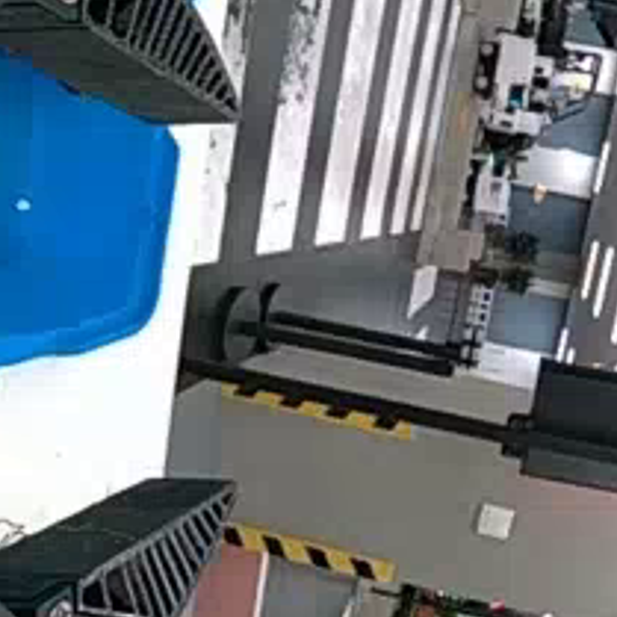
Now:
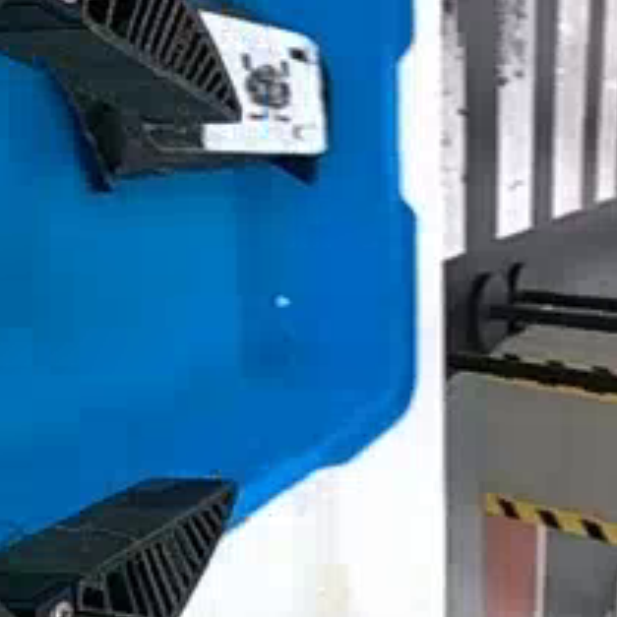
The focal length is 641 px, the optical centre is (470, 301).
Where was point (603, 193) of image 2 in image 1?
[367, 231]
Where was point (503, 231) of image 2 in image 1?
[262, 248]
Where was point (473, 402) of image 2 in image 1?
[208, 413]
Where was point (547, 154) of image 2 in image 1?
[318, 183]
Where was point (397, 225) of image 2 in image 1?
[161, 153]
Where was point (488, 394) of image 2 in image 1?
[226, 410]
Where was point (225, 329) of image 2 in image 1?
out of view
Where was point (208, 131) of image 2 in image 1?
out of view
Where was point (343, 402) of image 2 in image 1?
[81, 308]
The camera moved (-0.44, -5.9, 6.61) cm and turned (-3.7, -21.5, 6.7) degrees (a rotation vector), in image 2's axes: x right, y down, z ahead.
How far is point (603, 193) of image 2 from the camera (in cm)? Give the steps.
Same point in image 1: (367, 231)
Lens distortion: small
Without the rotation = (367, 231) rotated by (3.7, 21.5, -6.7) degrees = (600, 186)
Disparity in y = 186 - 193 = -7 px, too small to triangulate
Depth ≈ 427.2 cm
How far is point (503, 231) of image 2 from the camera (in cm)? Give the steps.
Same point in image 1: (262, 248)
Lens distortion: small
Without the rotation = (262, 248) rotated by (3.7, 21.5, -6.7) degrees = (502, 219)
Disparity in y = 219 - 231 = -12 px
Pixels from centre = 219 - 301 = -82 px
Depth = (focal length * move down - pixels from centre * move ahead) / disparity = (641 * (-5.9) - (-82) * 6.61) / (-12) = (-3781.9 - (-542.02)) / (-12) = -3239.88 / (-12) = 270.0 cm
